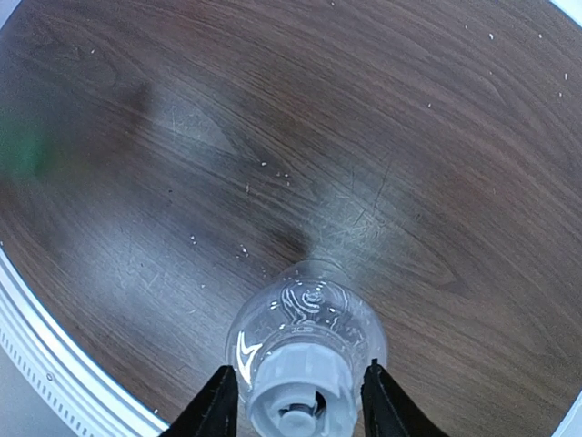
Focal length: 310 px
the spot at pixel (82, 412) distance from viewpoint = 255 mm
depth of the spot at pixel (263, 421) = 81 mm
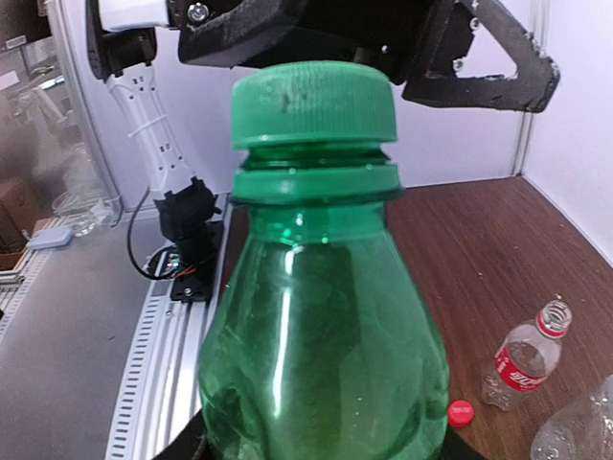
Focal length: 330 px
the spot at pixel (397, 24) distance from viewpoint = 123 mm
depth of the spot at pixel (351, 421) = 51 mm
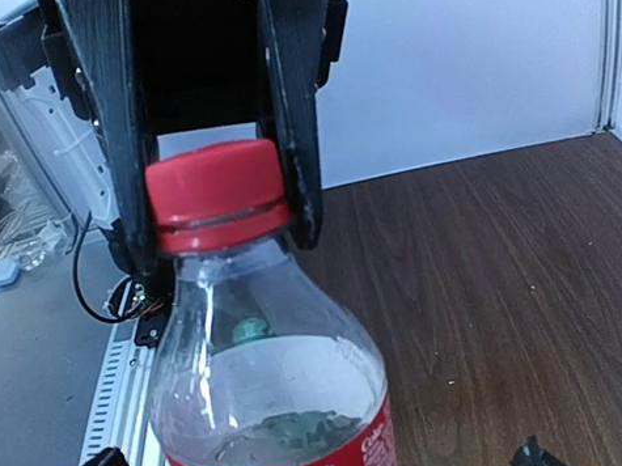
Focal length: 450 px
the spot at pixel (420, 364) distance from viewpoint = 427 mm
depth of the spot at pixel (219, 436) = 86 mm
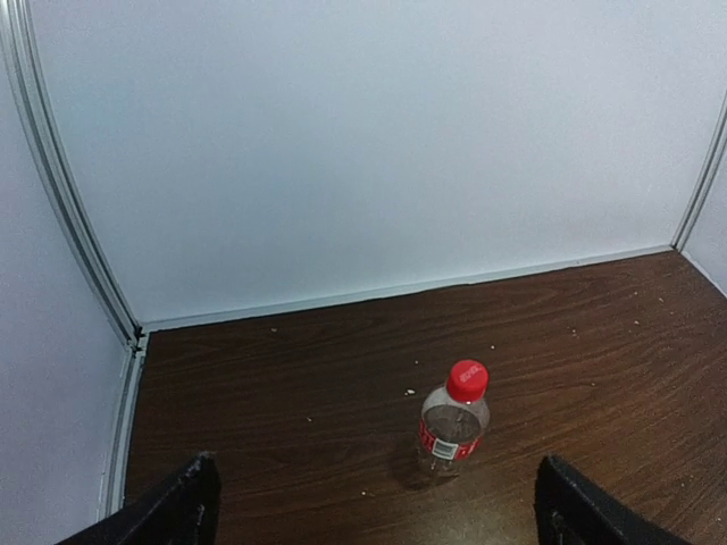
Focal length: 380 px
the spot at pixel (559, 392) distance from viewpoint = 446 mm
depth of the spot at pixel (268, 273) = 547 mm
